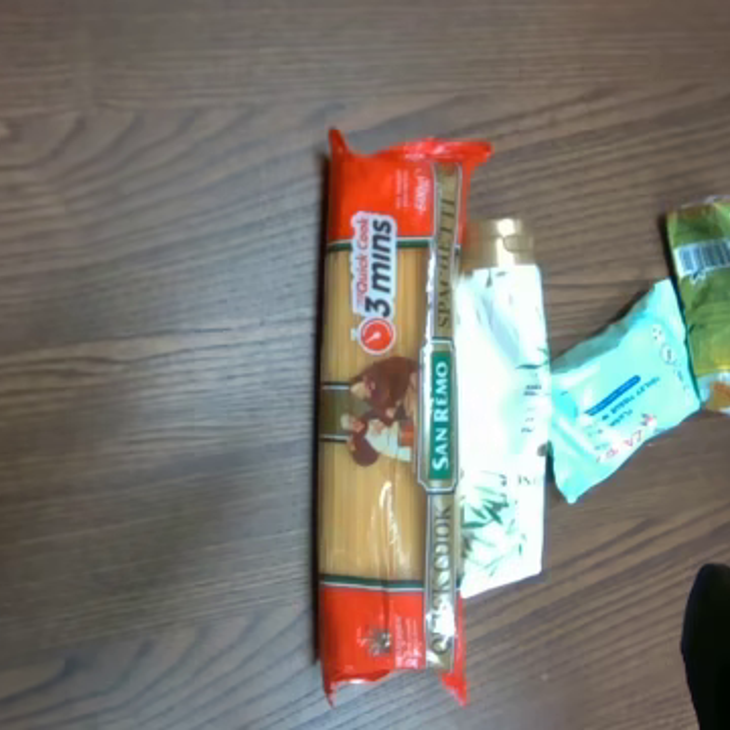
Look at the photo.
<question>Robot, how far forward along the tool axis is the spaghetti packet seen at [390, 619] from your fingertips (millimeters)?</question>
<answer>180 mm</answer>
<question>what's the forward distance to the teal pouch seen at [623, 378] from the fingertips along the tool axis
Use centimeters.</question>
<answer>28.2 cm</answer>
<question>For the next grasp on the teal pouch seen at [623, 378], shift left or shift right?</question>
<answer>right</answer>
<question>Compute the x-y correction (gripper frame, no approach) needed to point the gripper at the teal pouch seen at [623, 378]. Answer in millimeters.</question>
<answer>179 mm right and 108 mm down</answer>
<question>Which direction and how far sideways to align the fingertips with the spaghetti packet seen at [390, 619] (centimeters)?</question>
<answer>3.3 cm right</answer>
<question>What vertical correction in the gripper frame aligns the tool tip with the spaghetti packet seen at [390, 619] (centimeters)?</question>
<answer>19.7 cm down</answer>
